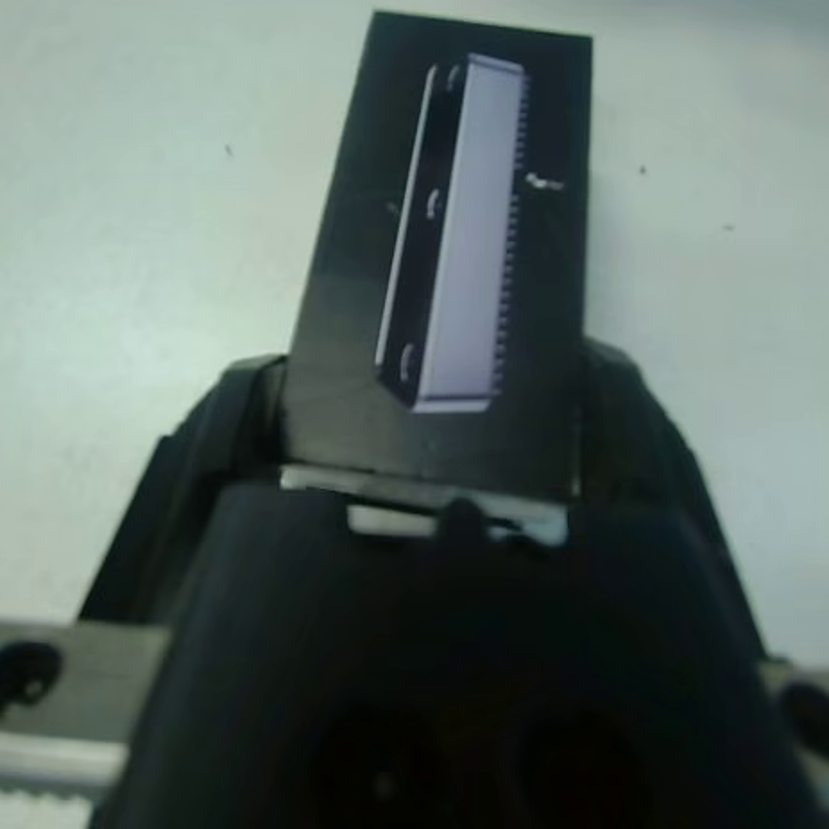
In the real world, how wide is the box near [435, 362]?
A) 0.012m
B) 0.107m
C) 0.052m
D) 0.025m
C)
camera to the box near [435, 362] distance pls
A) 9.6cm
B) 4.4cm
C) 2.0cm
A)
